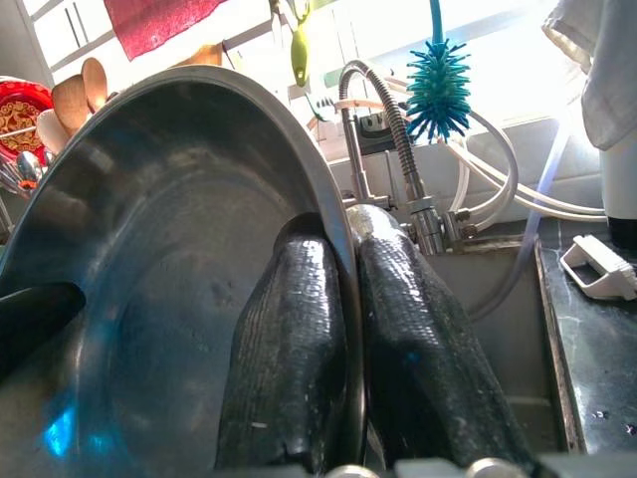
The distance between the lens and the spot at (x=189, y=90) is 128 millimetres.
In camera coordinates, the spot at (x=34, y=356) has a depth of 164 millimetres.
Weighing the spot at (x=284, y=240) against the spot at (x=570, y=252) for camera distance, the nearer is the spot at (x=284, y=240).
